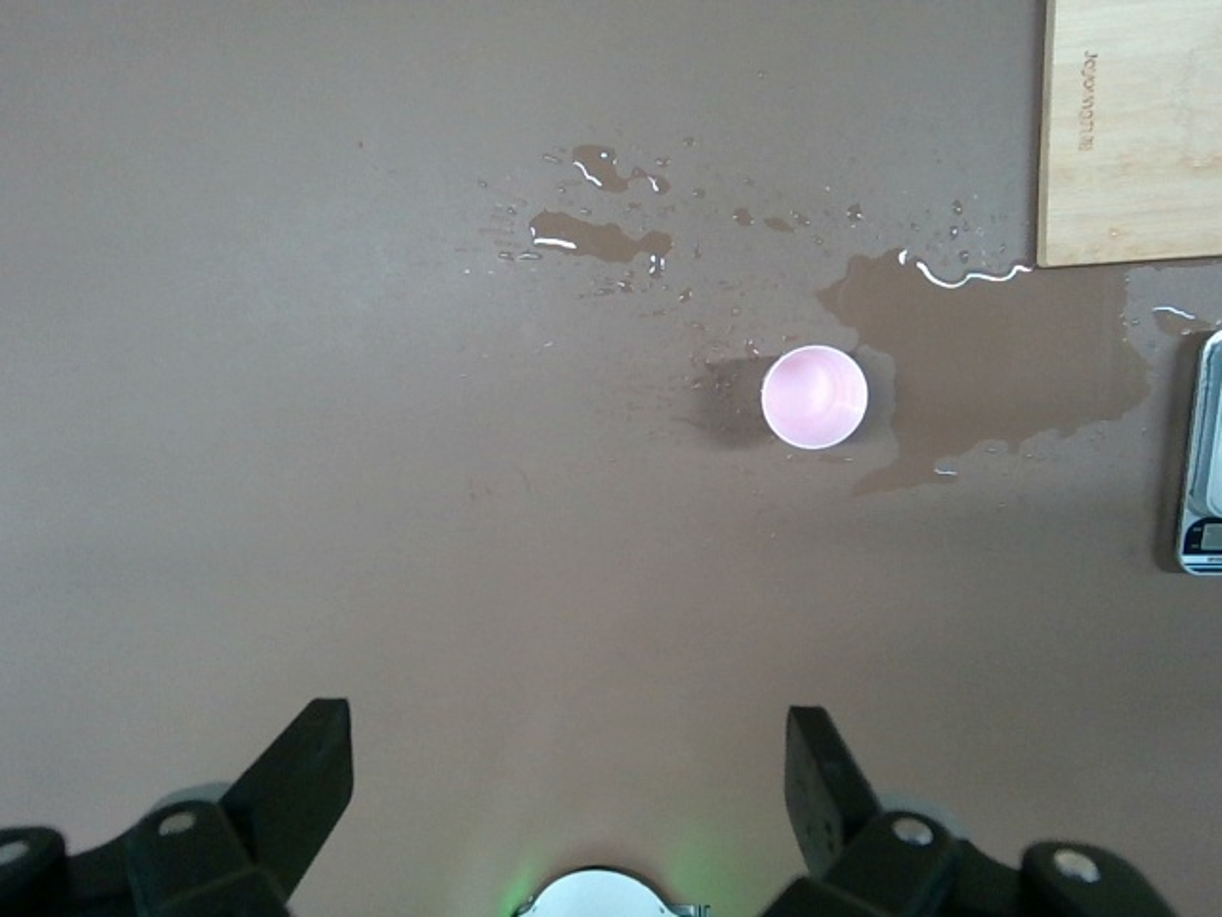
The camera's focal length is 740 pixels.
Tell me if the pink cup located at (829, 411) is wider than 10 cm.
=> No
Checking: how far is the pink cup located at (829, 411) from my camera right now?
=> The estimated depth of the pink cup located at (829, 411) from the camera is 58.5 cm.
